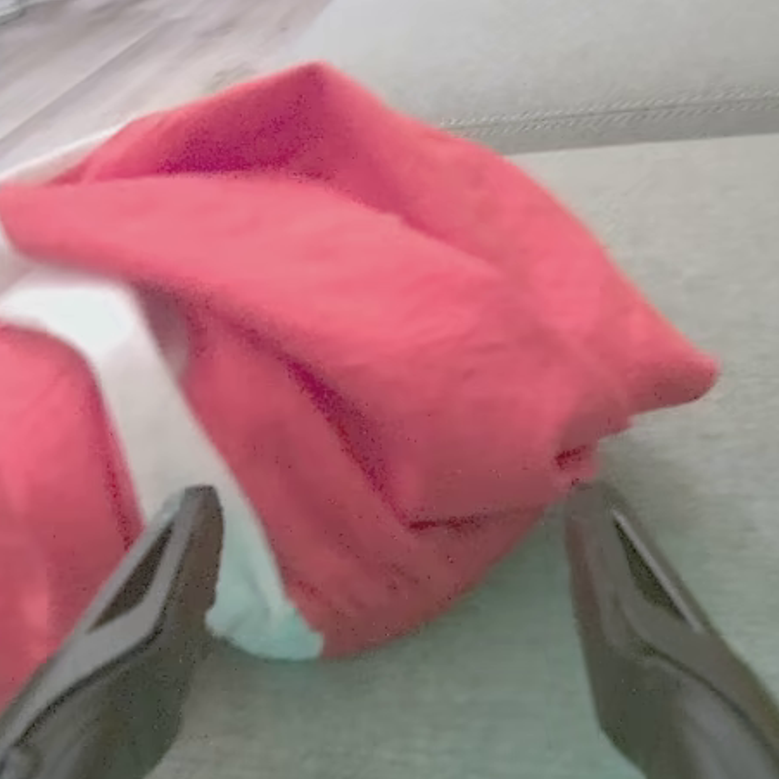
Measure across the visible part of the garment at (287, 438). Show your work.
Actual size ≈ 11.4 cm
Opposite edges: (127, 123), (390, 639)
Size in pixels = sqrt((390 - 127)^2 + (639 - 123)^2) = 579 px
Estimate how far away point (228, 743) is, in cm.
15.6
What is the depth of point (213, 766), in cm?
15.4
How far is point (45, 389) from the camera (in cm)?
14.6
